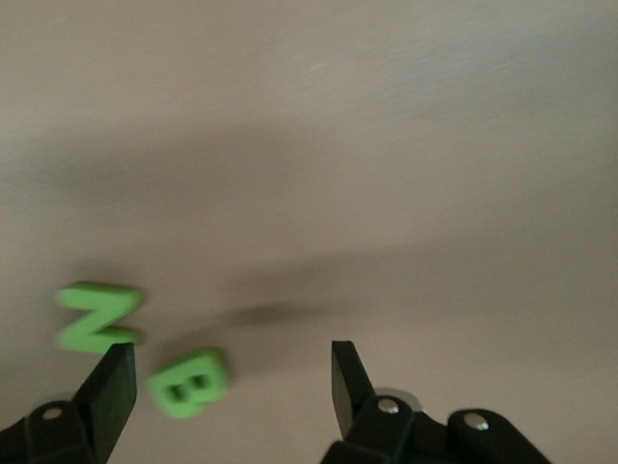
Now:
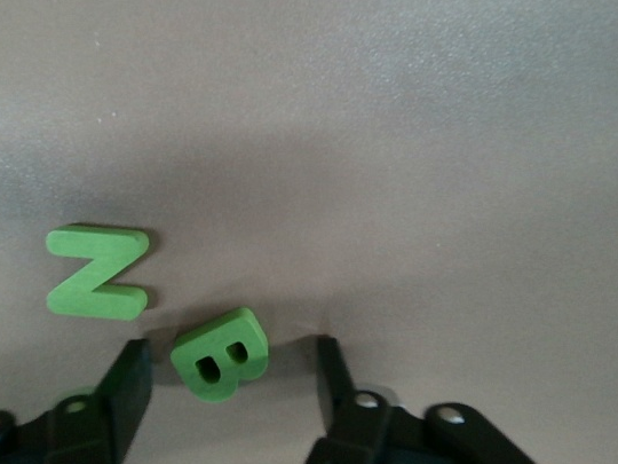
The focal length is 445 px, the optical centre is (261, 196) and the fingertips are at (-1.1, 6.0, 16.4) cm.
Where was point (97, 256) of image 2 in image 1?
[97, 307]
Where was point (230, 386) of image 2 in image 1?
[197, 406]
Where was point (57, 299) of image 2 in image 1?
[63, 338]
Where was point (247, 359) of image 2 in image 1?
[210, 386]
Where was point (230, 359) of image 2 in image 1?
[197, 386]
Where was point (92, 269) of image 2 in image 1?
[92, 317]
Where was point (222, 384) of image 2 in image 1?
[190, 404]
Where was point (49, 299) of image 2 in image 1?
[57, 338]
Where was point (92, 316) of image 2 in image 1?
[90, 351]
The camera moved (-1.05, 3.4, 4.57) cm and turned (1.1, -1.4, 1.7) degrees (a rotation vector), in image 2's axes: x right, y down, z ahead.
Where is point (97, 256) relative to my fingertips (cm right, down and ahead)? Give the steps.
Same point in image 1: (97, 307)
Lens distortion: small
Corrected for the turn = (97, 307) rotated by (-1.1, 1.4, -1.7) degrees = (112, 320)
Disparity in y = 320 - 256 = 64 px
Pixels from centre = 320 - 196 = 124 px
Depth = (focal length * move down - pixels from centre * move ahead) / disparity = (445 * 3.4 - 124 * 4.57) / 64 = (1513 - 566.68) / 64 = 946.32 / 64 = 14.8 cm
Right of the camera = (x - centre x) * depth / focal length = (97 - 261) * 14.8 / 445 = -5.5 cm
Down from the camera = (y - centre y) * depth / focal length = (256 - 196) * 14.8 / 445 = 2.0 cm
From the fingertips = (right, down, depth) - fingertips = (-5.5, 2.0, 14.8) - (-1.1, 6.0, 16.4) = (-4.4, -4.0, -1.6) cm
Is that point where the fingertips would close? no
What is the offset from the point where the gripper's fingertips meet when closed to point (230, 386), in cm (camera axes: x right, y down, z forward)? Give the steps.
Same point in image 1: (197, 406)
Lens distortion: small
Corrected for the turn = (197, 406) rotated by (-1.1, 1.4, -1.7) degrees = (214, 418)
Disparity in y = 418 - 386 = 32 px
Pixels from centre = 418 - 196 = 222 px
Depth = (focal length * move down - pixels from centre * move ahead) / disparity = (445 * 3.4 - 222 * 4.57) / 32 = (1513 - 1014.54) / 32 = 498.46 / 32 = 15.6 cm
Right of the camera = (x - centre x) * depth / focal length = (230 - 261) * 15.6 / 445 = -1.1 cm
Down from the camera = (y - centre y) * depth / focal length = (386 - 196) * 15.6 / 445 = 6.7 cm
From the fingertips = (right, down, depth) - fingertips = (-1.1, 6.7, 15.6) - (-1.1, 6.0, 16.4) = (0.0, 0.7, -0.8) cm
Is that point where the fingertips would close? yes
